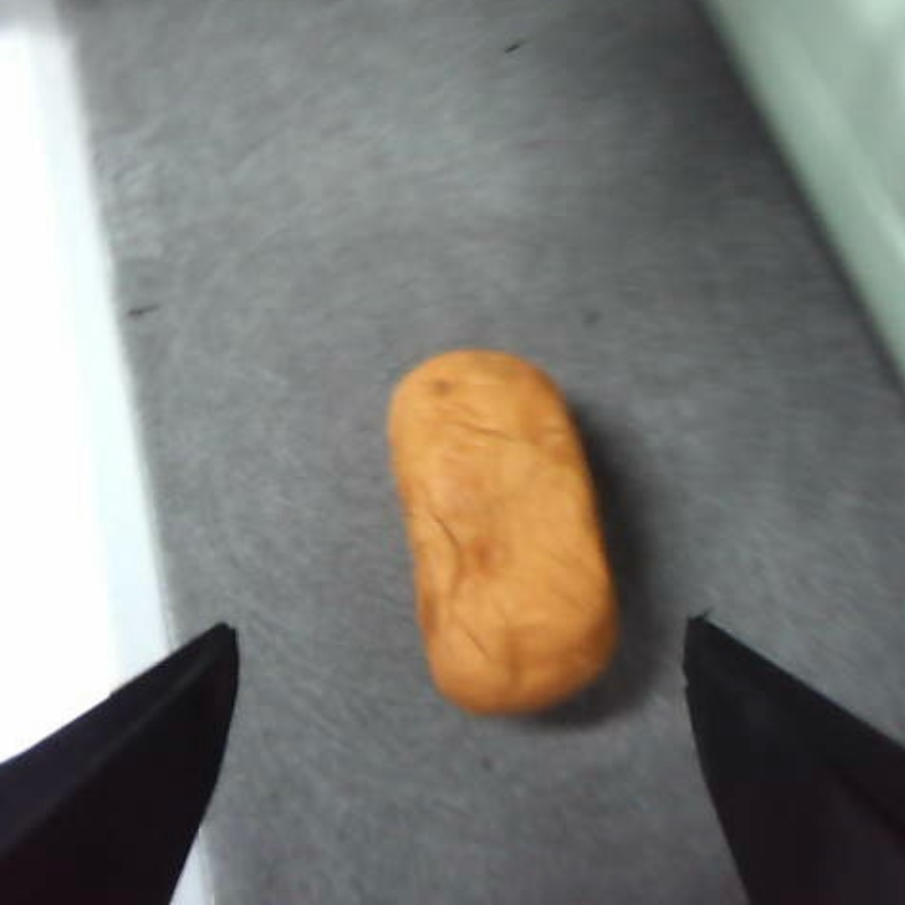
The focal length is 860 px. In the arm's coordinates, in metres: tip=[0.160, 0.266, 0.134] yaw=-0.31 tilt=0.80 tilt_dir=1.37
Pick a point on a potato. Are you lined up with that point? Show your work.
Potato: pixel (517, 613)
Going straight down, the gripper lands at: (493, 709)
Error right in the picture ≈ 0.005 m
Error up in the picture ≈ 0.020 m
Picture right, in the arm's axes = (cos(yaw), sin(yaw)) = (cos(-0.31), sin(-0.31)) = (0.952, -0.305)
Picture up, in the arm's axes = (-sin(yaw), cos(yaw)) = (0.305, 0.952)
Move = error right × picture right + error up × picture up = 0.005 × (0.952, -0.305) + 0.020 × (0.305, 0.952) = (0.011, 0.018) m
New position = tip + move = (0.160, 0.266) + (0.011, 0.018) = (0.171, 0.284) m
Length of the move = √(0.011² + 0.018²) = 0.021 m
Lined up (within 0.02 m)? 0.021 ≥ 0.02, so no
